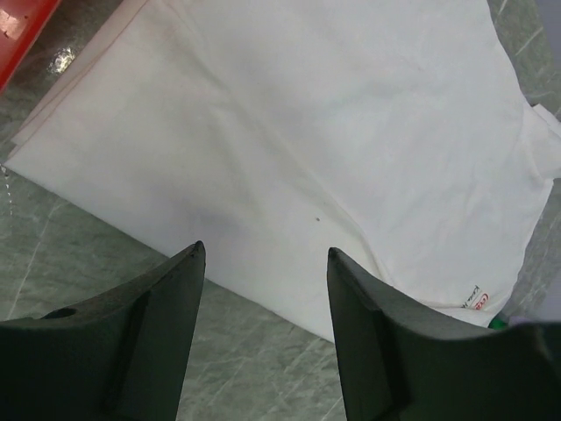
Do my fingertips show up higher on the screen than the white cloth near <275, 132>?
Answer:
No.
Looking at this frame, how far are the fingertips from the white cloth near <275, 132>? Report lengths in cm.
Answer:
The white cloth near <275, 132> is 14.0 centimeters away.
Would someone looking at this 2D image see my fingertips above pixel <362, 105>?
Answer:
No.
